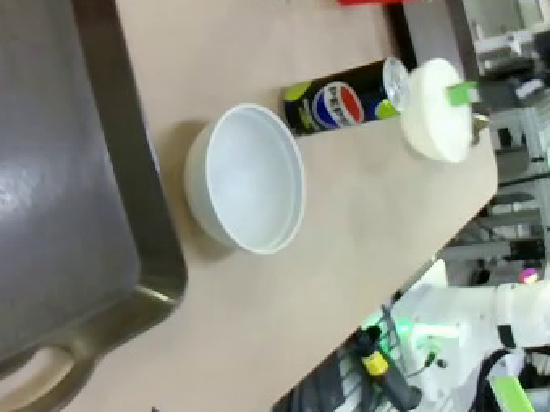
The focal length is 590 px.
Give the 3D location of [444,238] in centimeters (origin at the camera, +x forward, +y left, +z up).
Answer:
(76.1, -22.5, -4.4)

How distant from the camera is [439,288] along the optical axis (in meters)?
0.980

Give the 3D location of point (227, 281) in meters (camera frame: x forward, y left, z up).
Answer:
(0.478, 0.039, -0.062)

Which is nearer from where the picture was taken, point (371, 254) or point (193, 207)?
point (193, 207)

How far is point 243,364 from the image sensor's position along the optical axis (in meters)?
0.485

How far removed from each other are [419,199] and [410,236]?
0.188 feet

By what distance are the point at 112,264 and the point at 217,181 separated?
111 mm

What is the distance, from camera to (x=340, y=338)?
0.581m

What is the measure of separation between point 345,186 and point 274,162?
14.6cm

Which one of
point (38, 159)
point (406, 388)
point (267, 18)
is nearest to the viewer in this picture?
point (38, 159)

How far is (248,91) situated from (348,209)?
0.178m

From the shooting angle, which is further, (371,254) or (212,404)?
(371,254)

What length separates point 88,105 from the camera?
1.279ft

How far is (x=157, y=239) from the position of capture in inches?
16.04

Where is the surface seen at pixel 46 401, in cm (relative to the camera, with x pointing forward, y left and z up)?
(32.9, 14.0, -12.0)

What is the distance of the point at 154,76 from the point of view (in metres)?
0.434

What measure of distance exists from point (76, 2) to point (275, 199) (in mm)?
226

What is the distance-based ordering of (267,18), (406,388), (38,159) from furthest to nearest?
(406,388), (267,18), (38,159)

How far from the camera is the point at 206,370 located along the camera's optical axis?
1.487 ft

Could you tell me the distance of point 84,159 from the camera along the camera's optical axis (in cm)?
38.7

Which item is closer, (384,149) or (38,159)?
(38,159)

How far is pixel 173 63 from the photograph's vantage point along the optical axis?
45.1 cm

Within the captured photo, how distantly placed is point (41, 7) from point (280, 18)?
0.260 metres
